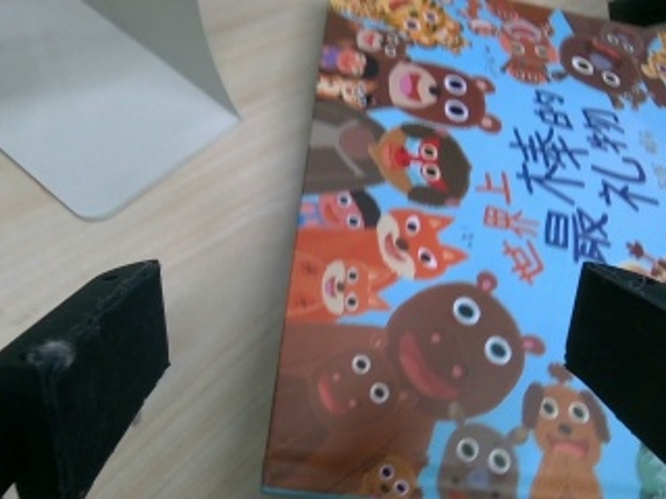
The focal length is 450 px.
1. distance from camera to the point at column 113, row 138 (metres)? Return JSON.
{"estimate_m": 0.198}
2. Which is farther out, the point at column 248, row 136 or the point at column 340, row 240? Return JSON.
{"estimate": "point at column 248, row 136"}
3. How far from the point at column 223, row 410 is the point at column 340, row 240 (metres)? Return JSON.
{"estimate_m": 0.071}
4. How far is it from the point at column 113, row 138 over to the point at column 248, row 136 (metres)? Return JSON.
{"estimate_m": 0.060}
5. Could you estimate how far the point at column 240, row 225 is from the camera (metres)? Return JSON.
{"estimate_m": 0.190}
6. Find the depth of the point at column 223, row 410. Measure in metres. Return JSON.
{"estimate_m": 0.153}
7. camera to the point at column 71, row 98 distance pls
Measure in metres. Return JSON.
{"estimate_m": 0.204}
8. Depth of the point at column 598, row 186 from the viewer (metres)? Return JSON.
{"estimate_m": 0.196}
